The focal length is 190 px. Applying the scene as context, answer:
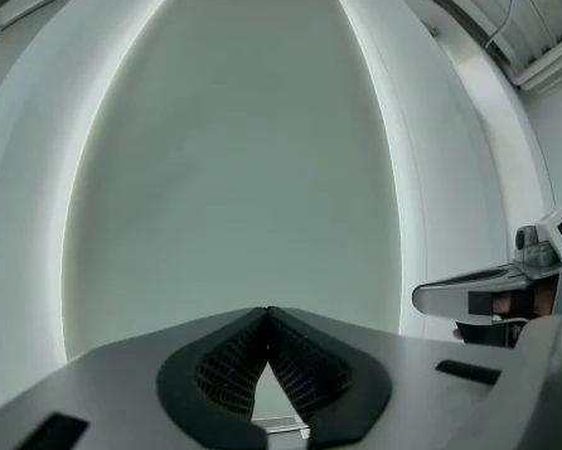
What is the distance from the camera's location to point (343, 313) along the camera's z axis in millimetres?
388

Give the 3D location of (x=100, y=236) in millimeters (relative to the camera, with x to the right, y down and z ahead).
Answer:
(-373, 28, 300)

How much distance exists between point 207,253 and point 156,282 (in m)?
0.117

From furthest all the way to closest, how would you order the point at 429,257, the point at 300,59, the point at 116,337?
the point at 300,59 > the point at 429,257 > the point at 116,337

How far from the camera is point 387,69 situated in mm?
443

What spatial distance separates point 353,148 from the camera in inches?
17.15

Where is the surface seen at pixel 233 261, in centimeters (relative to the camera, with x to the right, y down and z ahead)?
(-9.0, 7.0, 35.3)

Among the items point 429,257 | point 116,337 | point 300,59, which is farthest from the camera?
point 300,59

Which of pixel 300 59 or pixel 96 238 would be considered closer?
pixel 96 238

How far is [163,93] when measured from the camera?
0.353m

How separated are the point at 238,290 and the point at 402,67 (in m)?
0.712

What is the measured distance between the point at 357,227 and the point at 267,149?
261mm

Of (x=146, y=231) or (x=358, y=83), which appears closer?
(x=146, y=231)

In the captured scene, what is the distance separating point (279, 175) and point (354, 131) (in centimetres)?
24.3

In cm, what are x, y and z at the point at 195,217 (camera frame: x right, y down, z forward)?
(-16.4, -1.4, 34.6)

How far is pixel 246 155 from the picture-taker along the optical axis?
0.379 meters

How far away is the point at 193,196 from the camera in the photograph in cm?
34.9

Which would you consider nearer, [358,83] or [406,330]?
[406,330]

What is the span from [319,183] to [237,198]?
178 mm

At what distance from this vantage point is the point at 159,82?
1.160ft

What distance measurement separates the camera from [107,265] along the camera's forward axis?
0.980ft

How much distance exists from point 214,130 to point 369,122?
0.406m

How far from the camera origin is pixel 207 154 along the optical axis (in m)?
0.362
